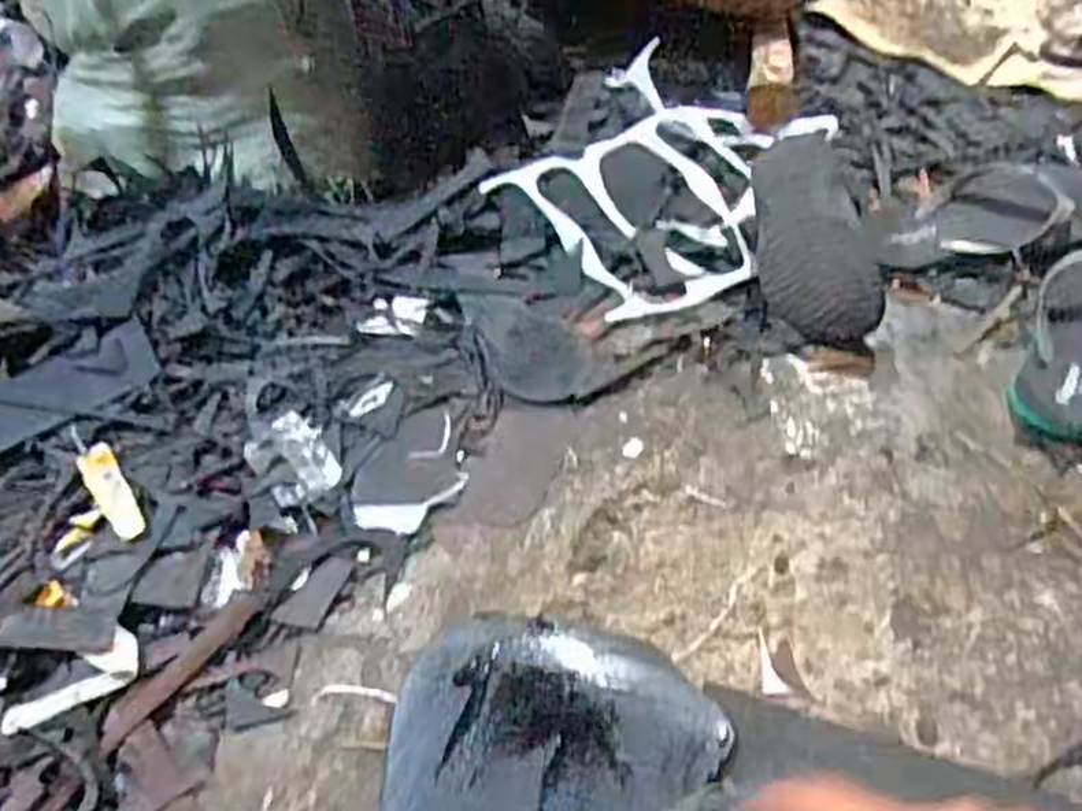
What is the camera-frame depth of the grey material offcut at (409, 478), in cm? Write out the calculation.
Opposite edges: (354, 521), (453, 422)
Actual size across the line of sight ~ 12.2 cm
Size in the image = sqrt((453 - 354)**2 + (521 - 422)**2) = 140 px
Focal length ~ 960 px
Distance = focal length * actual size / size in the image = 960 * 12.2 / 140 = 83.7 cm
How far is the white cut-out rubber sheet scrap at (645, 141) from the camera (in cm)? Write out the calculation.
Opposite edges: (608, 324), (822, 116)
Actual size across the line of sight ~ 32.6 cm
Size in the image = sqrt((822 - 608)**2 + (324 - 116)**2) = 298 px
Distance = focal length * actual size / size in the image = 960 * 32.6 / 298 = 105.0 cm
